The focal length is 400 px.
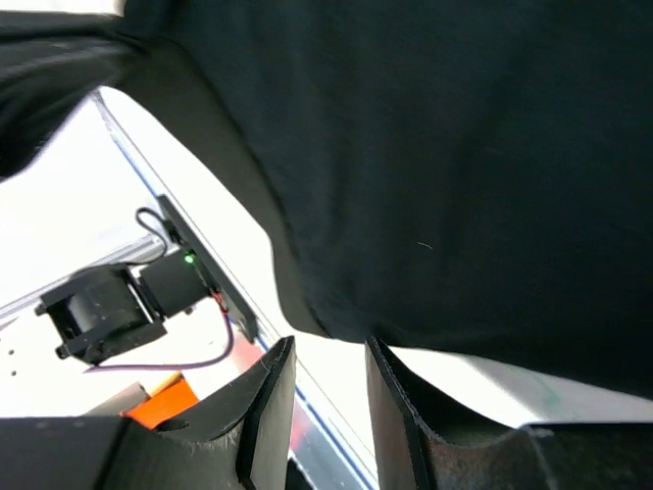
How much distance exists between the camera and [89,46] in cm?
14.5

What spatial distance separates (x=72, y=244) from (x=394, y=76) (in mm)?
748

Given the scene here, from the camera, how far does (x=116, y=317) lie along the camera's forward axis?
0.364 meters

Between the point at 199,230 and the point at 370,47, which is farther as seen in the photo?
the point at 199,230

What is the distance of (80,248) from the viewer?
2.273 ft

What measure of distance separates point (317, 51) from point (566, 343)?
0.096 meters

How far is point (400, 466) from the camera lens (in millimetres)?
79

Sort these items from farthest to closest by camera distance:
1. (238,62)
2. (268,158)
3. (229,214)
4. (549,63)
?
1. (229,214)
2. (268,158)
3. (238,62)
4. (549,63)

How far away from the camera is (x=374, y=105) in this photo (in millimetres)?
102

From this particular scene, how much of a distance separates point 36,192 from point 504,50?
692 mm

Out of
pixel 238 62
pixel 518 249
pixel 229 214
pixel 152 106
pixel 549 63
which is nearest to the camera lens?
pixel 549 63

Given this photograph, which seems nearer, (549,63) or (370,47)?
(549,63)

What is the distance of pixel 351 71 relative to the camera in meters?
0.102

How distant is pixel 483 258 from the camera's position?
10.1cm

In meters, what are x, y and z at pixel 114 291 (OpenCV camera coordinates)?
(-0.206, 0.037, 0.374)

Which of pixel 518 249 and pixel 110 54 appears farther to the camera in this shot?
pixel 110 54

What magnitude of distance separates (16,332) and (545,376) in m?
0.426

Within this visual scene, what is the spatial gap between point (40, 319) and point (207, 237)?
0.548 ft

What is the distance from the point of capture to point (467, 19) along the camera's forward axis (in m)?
0.071

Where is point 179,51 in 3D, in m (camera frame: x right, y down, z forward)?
(-0.062, -0.080, 0.158)

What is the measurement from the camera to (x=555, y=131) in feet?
0.226

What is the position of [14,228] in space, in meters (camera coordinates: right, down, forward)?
(-0.480, -0.035, 0.594)
